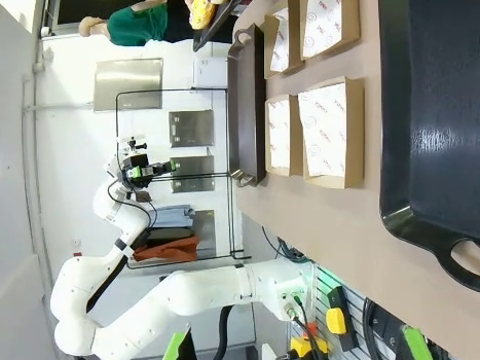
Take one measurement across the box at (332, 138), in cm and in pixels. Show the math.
Actual span ~ 14.8 cm
Opposite edges: (330, 81), (334, 187)
Span in the image = sqrt((334 - 330)**2 + (187 - 81)**2) = 106 px
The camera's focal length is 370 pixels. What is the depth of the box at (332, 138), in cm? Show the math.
Depth = focal length * actual span / span in the image = 370 * 14.8 / 106 = 51.7 cm
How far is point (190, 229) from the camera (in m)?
4.370
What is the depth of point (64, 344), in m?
0.865
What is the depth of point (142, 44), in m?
2.624
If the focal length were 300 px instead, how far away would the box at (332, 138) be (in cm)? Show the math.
Depth = focal length * actual span / span in the image = 300 * 14.8 / 106 = 41.9 cm
